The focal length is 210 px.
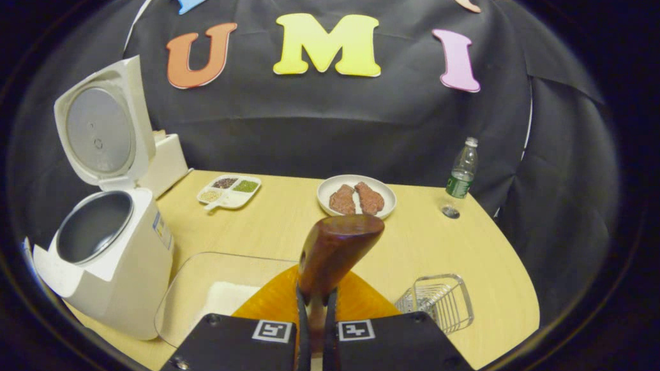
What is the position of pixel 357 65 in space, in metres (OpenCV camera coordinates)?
(0.100, -0.443, 0.565)

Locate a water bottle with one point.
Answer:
(462, 172)

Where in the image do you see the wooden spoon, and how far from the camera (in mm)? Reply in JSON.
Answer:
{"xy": [337, 249], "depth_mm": 78}

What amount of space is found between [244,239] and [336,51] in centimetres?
67.7

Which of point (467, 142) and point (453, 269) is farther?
point (467, 142)

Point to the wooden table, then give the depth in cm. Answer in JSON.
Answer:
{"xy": [426, 245], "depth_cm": 37.6}

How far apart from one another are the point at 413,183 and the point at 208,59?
92.2 cm

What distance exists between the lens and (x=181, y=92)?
533 mm

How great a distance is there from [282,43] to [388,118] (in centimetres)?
46.4

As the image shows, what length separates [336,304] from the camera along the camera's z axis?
0.284 feet

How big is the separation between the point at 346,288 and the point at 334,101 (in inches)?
24.76

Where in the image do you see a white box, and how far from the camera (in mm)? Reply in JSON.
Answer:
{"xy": [169, 162], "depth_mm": 485}

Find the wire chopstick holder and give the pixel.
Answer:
[440,301]

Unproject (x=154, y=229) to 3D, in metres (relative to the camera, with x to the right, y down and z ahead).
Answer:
(-0.266, 0.079, 0.223)

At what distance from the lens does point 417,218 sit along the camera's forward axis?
465mm

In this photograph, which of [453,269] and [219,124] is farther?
[219,124]

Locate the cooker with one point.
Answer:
(113, 270)

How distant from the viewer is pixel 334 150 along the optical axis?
0.68 m

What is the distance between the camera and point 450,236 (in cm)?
39.9

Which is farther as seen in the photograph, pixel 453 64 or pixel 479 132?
pixel 479 132

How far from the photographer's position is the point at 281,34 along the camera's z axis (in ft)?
1.64

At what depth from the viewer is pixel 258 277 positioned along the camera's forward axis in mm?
288

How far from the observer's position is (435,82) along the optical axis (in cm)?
56.8
